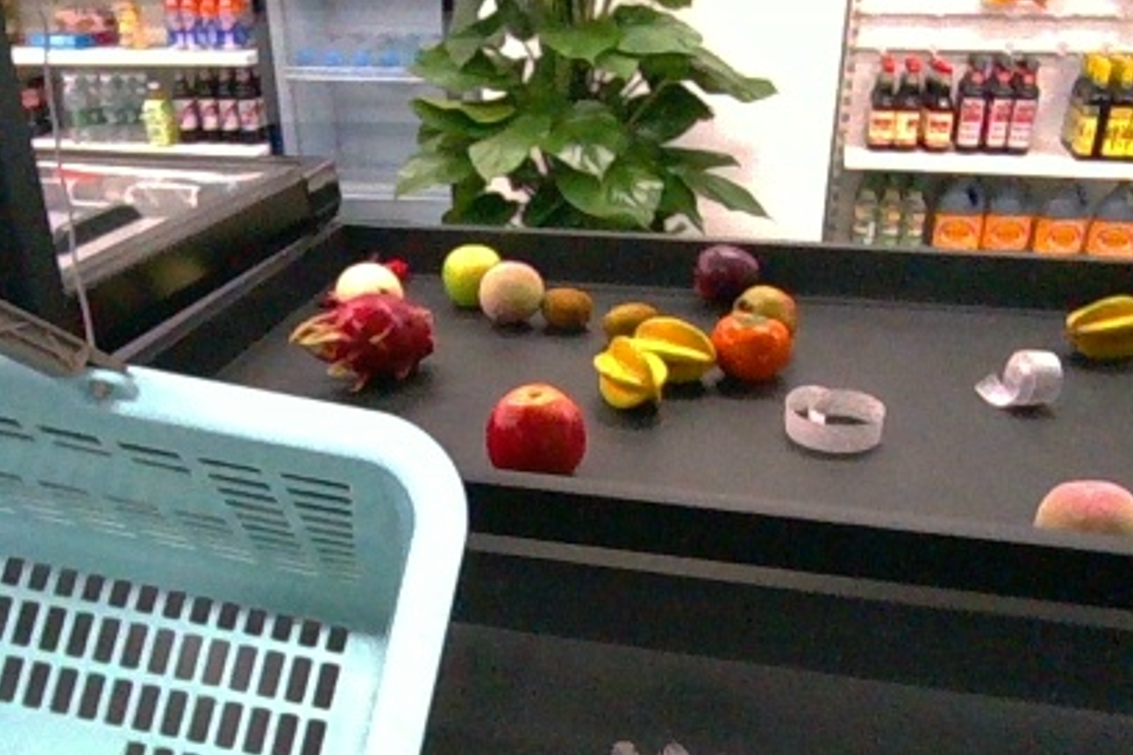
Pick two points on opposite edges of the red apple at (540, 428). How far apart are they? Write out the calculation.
Real size ≈ 9.7 cm
Endpoints: (487, 428), (587, 428)
Size in the image = 587 − 487 = 100 px
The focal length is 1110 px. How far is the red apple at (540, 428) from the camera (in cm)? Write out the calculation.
Distance from the camera = focal length × real size / size in the image = 1110 × 9.7 / 100 = 107.7 cm
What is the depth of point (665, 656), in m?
0.80
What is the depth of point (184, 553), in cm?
52.7
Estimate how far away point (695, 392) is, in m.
1.24
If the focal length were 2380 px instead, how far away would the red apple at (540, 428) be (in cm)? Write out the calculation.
Distance from the camera = focal length × real size / size in the image = 2380 × 9.7 / 100 = 230.9 cm
